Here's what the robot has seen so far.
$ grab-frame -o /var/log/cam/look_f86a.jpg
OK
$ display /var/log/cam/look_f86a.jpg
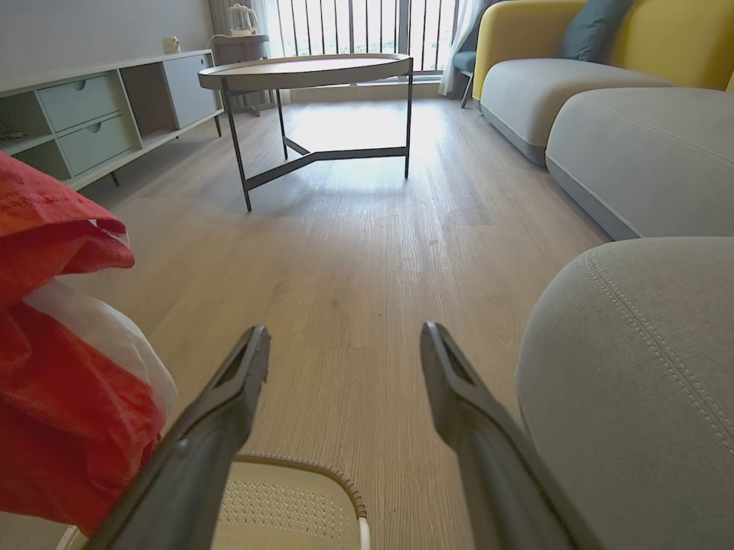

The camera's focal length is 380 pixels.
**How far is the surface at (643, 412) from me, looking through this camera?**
~0.31 m

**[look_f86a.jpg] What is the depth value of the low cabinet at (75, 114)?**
~1.26 m

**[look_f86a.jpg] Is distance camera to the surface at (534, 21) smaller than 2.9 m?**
Yes

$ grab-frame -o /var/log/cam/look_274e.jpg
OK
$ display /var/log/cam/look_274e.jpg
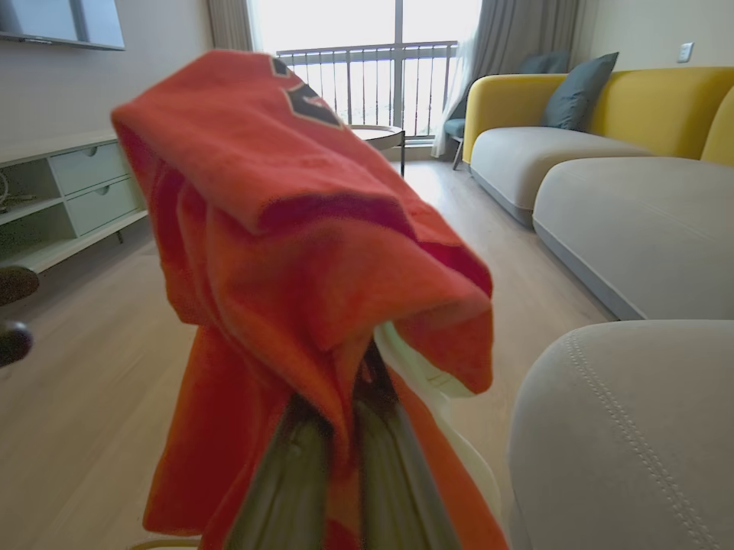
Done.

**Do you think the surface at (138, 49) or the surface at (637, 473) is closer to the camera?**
The surface at (637, 473)

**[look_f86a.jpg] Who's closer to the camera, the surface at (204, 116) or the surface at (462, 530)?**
The surface at (462, 530)

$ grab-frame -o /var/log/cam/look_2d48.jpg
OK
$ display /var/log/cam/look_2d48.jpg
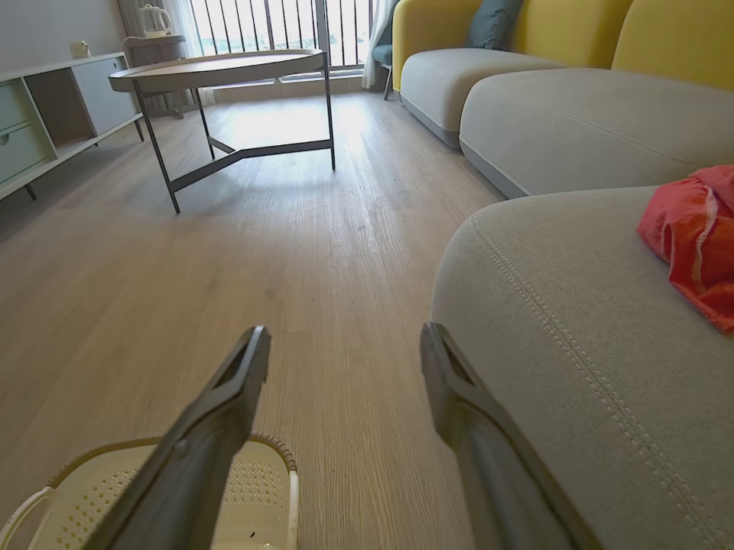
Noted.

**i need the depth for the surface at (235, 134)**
~2.24 m

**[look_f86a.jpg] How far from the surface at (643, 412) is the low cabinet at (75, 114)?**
~1.73 m

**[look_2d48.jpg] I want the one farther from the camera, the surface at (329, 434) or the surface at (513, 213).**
The surface at (329, 434)

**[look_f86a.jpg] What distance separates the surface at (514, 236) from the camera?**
~1.17 m

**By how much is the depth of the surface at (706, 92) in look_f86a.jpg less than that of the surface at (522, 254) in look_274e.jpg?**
0.38 m

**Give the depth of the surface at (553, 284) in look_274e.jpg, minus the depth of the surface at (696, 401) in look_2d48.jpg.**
1.04 m

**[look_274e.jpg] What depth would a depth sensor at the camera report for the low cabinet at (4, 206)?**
~1.14 m

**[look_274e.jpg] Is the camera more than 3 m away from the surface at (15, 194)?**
No

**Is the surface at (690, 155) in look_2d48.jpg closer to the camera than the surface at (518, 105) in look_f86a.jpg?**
Yes

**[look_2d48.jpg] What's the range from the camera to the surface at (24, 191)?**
~1.69 m

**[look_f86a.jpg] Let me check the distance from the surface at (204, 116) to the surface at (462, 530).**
~2.30 m

